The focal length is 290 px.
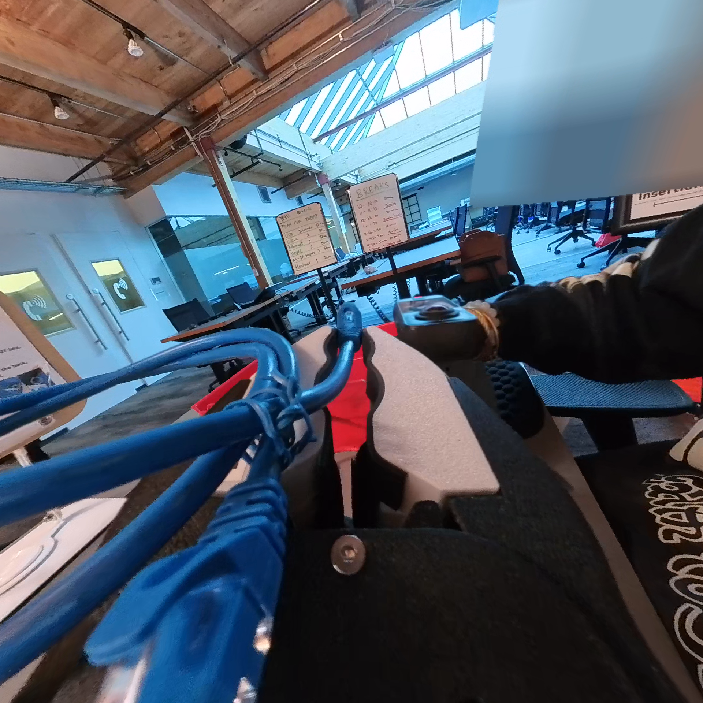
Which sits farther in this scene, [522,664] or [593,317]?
[593,317]

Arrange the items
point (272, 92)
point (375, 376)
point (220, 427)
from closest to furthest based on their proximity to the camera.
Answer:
1. point (220, 427)
2. point (375, 376)
3. point (272, 92)

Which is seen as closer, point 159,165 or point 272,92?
point 272,92

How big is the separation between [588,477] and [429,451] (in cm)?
27.3

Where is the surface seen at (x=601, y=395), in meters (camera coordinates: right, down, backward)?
(0.332, 0.059, -0.391)

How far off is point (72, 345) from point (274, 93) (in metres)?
4.179

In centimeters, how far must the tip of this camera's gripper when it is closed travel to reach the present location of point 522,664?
11.9

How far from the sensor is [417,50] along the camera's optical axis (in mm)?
4494

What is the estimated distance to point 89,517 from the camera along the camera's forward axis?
0.437m

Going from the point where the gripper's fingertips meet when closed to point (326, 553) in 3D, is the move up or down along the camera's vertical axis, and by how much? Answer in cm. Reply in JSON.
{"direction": "down", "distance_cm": 4.4}

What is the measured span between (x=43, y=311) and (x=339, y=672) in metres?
5.325

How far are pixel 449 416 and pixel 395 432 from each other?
1.6 centimetres

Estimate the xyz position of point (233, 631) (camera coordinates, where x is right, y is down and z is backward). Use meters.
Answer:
(-0.017, 0.039, -0.041)

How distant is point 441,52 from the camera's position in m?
4.520

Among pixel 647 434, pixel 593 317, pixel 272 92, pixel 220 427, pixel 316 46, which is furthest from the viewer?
pixel 272 92

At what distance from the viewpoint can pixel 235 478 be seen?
0.221 feet

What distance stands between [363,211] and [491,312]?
1.349 metres

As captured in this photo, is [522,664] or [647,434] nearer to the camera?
[522,664]

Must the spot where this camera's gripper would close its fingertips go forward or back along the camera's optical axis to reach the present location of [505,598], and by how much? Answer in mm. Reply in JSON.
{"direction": "back", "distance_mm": 99}

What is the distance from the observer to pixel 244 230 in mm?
4592

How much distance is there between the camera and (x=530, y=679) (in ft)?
0.123

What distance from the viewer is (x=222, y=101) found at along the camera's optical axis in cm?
395.9

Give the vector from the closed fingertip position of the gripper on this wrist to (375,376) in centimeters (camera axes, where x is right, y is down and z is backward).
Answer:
(0.9, 1.8, 4.6)

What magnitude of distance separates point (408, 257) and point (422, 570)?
91.75 inches

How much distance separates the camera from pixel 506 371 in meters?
0.404

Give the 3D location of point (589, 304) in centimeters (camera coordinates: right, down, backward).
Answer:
(23.4, -4.6, -29.0)

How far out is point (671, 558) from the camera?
17.4cm
